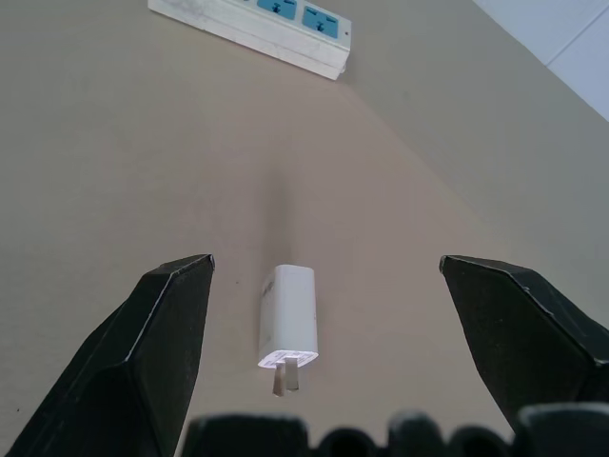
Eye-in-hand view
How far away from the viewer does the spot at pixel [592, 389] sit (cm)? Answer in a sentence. The z-distance from the camera to the spot at pixel [592, 389] is 5.9 cm.
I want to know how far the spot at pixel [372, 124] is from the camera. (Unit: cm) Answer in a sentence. The distance between the camera and the spot at pixel [372, 124] comes out to 35.4 cm.
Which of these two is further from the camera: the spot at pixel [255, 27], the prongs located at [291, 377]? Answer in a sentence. Between the spot at pixel [255, 27] and the prongs located at [291, 377], the greater distance from the camera belongs to the spot at pixel [255, 27].
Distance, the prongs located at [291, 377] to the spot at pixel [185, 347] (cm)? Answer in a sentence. A straight line from the prongs located at [291, 377] to the spot at pixel [185, 347] would be 13.3 cm long.
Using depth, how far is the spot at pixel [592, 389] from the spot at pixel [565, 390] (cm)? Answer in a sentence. distance from the spot at pixel [592, 389] to the spot at pixel [565, 390] is roughly 0.4 cm
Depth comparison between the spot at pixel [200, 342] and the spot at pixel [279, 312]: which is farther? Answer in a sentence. Of the spot at pixel [200, 342] and the spot at pixel [279, 312], the one with the larger depth is the spot at pixel [279, 312].
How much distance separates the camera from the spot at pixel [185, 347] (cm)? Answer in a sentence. From the lens, the spot at pixel [185, 347] is about 7.9 cm away.
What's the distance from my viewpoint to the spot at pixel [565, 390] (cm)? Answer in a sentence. Along the camera's viewing axis, the spot at pixel [565, 390] is 6.1 cm out.
